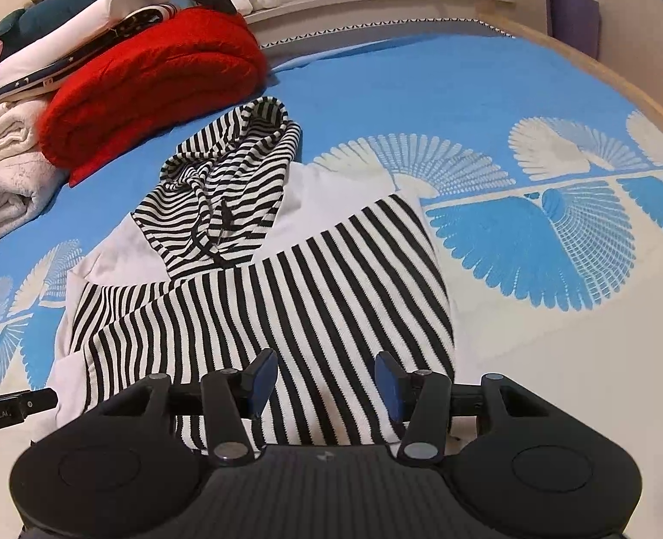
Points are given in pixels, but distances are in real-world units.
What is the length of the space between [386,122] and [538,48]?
0.667 m

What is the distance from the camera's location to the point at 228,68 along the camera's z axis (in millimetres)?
536

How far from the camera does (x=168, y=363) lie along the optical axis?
26.4 centimetres

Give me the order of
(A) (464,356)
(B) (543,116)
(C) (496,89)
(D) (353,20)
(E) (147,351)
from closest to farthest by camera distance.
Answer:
(A) (464,356)
(E) (147,351)
(B) (543,116)
(C) (496,89)
(D) (353,20)

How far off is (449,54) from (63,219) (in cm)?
96.4

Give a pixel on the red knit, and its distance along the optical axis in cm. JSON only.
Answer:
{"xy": [153, 82], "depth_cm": 50.4}

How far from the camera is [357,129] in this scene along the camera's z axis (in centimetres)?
44.6

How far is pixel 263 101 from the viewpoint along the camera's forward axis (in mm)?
424

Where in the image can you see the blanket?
[10,164]

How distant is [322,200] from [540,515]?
339 mm

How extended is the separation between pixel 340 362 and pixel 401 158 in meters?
0.270

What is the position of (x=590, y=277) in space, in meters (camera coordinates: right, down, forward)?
(0.253, 0.004, 0.239)

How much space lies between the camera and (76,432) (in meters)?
0.048

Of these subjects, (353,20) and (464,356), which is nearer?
(464,356)

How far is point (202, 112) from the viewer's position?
0.613 m

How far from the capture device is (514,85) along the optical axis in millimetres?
483

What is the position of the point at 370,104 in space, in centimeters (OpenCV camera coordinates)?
(6.6, -27.7, 48.9)

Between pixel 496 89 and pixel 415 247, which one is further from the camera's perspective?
pixel 496 89

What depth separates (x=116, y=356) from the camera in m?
0.273
